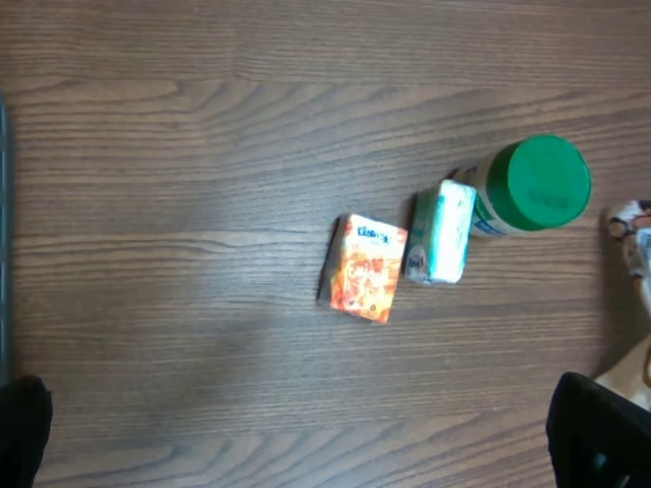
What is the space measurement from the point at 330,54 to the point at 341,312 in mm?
218

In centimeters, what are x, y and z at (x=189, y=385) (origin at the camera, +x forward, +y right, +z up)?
(32.9, -10.5, -10.9)

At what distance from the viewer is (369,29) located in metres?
0.388

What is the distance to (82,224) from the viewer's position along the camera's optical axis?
318 mm

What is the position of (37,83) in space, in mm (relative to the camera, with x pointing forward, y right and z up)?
(317, -221, 124)

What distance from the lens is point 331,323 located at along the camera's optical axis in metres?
0.360

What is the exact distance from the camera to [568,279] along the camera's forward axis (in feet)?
1.363

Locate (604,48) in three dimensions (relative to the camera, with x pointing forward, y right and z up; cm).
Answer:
(44.4, 26.5, 18.7)

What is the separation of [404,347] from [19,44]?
15.30 inches

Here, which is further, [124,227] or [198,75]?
[198,75]

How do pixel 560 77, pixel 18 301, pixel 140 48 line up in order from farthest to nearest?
pixel 560 77 → pixel 140 48 → pixel 18 301

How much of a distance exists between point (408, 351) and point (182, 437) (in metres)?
0.193

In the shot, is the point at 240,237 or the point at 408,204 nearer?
the point at 240,237

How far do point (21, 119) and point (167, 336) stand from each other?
0.199m

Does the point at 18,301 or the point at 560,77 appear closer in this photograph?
the point at 18,301

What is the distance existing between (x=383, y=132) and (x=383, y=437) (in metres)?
0.254

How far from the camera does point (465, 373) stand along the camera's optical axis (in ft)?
1.263

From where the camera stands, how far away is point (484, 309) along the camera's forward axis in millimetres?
393

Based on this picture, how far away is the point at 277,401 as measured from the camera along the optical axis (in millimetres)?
345

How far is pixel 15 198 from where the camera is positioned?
0.307 metres

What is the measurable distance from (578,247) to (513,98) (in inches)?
5.82

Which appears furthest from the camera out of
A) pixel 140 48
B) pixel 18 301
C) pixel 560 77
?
pixel 560 77

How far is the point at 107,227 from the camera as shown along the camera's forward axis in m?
0.322
